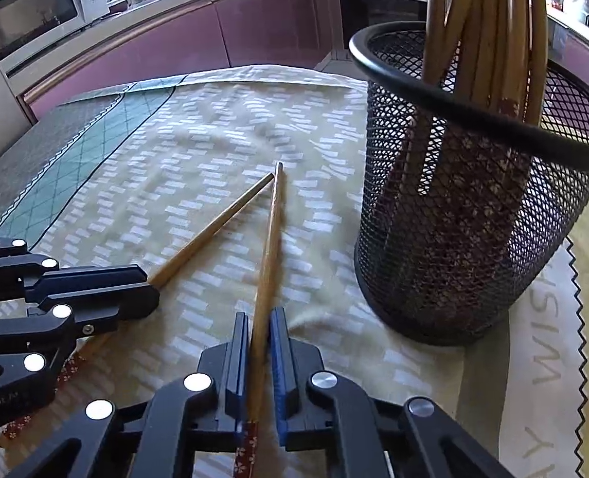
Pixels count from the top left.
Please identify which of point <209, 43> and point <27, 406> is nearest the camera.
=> point <27, 406>
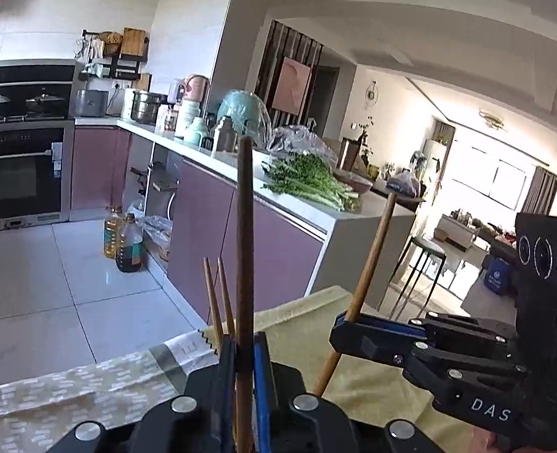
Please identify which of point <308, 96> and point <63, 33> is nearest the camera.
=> point <63, 33>
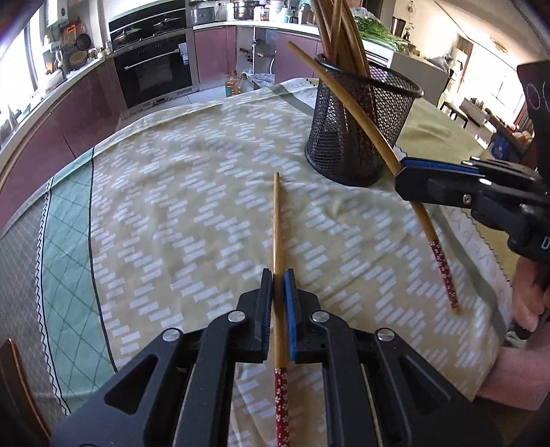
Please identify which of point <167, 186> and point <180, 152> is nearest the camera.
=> point <167, 186>
